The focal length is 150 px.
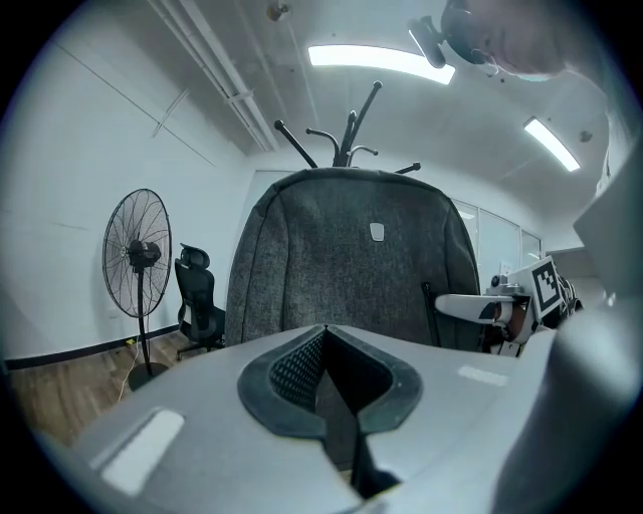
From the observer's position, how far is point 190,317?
3.042 feet

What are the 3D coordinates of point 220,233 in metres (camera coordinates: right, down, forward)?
(-1.293, -0.273, 1.690)

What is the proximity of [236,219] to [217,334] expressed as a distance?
142.8cm

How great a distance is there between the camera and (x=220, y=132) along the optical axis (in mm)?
1311

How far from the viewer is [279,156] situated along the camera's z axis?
1818 mm

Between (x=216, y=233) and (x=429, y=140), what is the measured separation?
305.1 cm

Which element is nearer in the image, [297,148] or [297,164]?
[297,148]

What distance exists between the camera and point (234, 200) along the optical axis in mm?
1824

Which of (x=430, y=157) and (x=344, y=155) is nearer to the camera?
(x=344, y=155)

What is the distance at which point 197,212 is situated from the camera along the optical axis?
134.9 cm

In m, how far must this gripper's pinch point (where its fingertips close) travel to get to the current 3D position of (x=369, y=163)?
2.01

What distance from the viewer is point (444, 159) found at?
148.5cm

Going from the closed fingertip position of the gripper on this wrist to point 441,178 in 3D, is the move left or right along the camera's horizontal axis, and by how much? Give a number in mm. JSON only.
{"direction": "right", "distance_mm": 1481}

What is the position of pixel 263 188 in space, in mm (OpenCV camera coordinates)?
(-778, -879, 1820)

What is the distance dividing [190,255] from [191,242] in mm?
648

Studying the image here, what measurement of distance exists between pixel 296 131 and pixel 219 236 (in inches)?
71.43

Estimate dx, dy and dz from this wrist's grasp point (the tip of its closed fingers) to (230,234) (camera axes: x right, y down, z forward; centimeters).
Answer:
(-124.4, -33.0, 172.4)

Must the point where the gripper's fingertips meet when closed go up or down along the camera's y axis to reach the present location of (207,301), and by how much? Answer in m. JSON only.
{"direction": "down", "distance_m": 0.305}

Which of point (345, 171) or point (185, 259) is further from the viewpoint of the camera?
point (185, 259)

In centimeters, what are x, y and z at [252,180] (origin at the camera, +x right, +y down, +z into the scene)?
(-96.6, -103.0, 184.7)

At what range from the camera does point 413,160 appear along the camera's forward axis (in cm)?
155.8

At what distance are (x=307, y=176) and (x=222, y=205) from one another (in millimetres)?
1994

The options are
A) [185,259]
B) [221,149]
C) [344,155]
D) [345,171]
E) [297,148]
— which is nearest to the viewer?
[345,171]

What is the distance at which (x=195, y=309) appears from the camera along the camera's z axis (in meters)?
0.95

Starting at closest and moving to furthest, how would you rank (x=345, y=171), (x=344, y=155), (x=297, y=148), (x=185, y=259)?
1. (x=345, y=171)
2. (x=297, y=148)
3. (x=344, y=155)
4. (x=185, y=259)

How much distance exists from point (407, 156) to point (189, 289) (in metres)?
2.67

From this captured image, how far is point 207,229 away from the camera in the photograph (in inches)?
59.33
